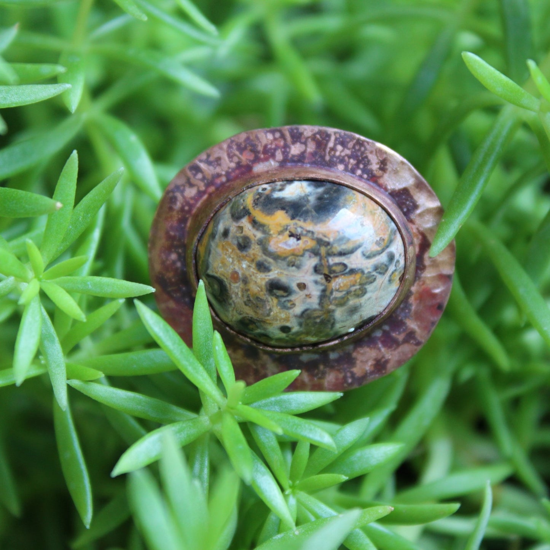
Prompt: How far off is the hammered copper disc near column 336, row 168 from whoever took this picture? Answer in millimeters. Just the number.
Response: 109

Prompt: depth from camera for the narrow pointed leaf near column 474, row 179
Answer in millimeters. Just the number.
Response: 110

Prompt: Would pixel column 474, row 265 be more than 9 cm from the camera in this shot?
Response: yep

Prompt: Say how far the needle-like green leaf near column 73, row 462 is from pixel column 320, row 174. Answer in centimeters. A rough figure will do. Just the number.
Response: 5

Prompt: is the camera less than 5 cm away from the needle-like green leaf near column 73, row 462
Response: nope

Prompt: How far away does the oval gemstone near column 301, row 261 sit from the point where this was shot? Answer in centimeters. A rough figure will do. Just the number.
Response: 10

